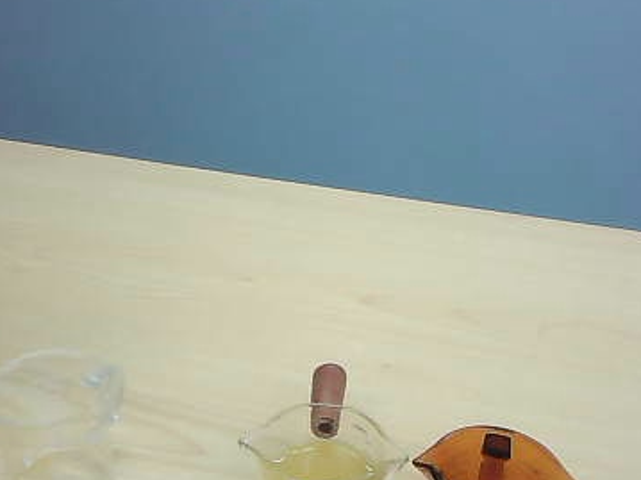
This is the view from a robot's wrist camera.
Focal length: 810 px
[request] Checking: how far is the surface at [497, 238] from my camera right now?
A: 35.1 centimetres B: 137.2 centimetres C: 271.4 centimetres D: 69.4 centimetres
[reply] D
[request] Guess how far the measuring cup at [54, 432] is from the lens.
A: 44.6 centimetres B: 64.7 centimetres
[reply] A
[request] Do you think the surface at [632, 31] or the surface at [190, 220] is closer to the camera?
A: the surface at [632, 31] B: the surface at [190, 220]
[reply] B
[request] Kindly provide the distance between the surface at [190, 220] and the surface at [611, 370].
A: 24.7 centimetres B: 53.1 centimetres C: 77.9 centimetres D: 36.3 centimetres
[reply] D
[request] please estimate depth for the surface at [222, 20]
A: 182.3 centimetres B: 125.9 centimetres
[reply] A
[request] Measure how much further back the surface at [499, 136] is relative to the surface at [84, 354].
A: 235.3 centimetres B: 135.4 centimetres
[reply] B
